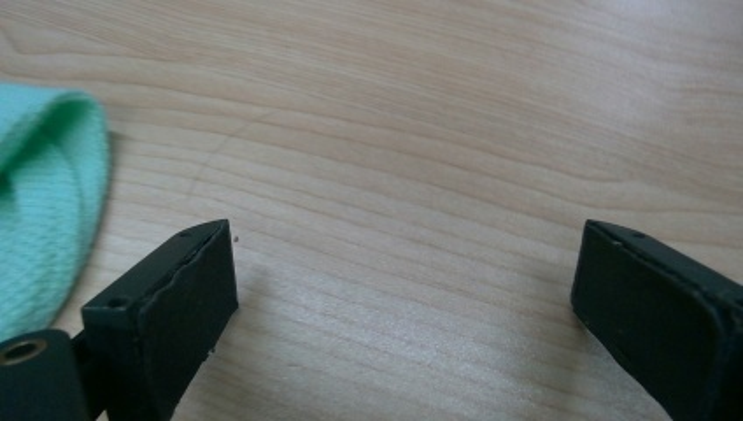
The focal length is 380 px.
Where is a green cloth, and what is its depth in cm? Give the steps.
Location: (53, 118)
Edge pixels: (54, 90), (54, 318)
Size in pixels = 318 − 90 = 228 px
Actual size ≈ 6.4 cm
Depth = focal length × actual size ÷ size in pixels = 380 × 6.4 ÷ 228 = 10.7 cm
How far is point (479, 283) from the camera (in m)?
0.103
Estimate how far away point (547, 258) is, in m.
0.107
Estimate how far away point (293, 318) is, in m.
0.098
